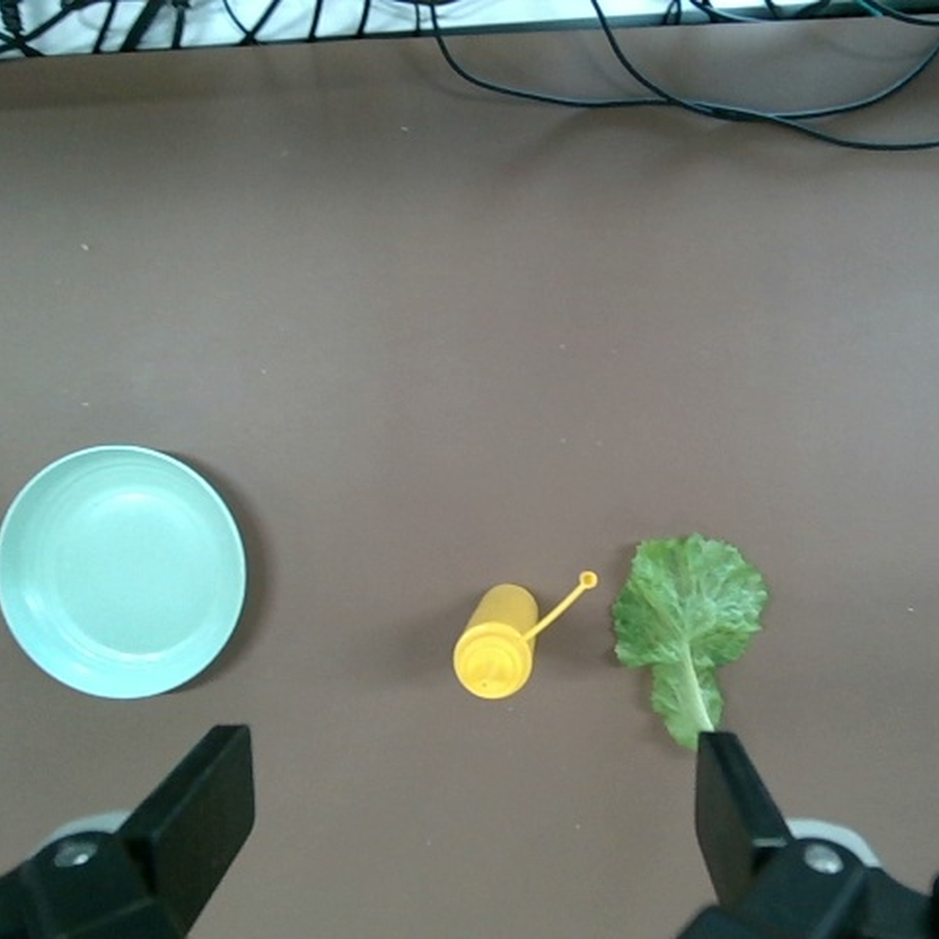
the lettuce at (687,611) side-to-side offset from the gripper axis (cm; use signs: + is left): -13.4
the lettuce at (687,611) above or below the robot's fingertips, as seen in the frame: above
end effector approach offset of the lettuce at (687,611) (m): 0.405
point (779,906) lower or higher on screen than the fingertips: lower
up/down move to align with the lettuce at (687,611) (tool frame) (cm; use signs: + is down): 9.3
